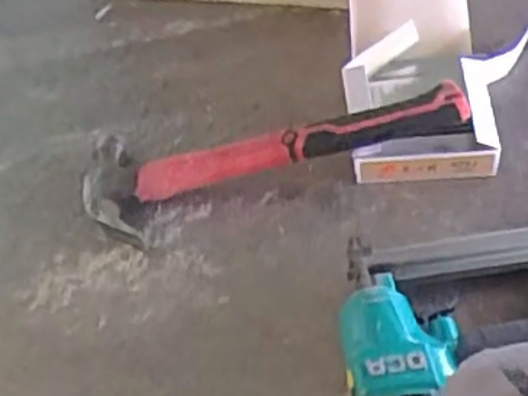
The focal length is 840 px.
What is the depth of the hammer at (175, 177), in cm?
73.3
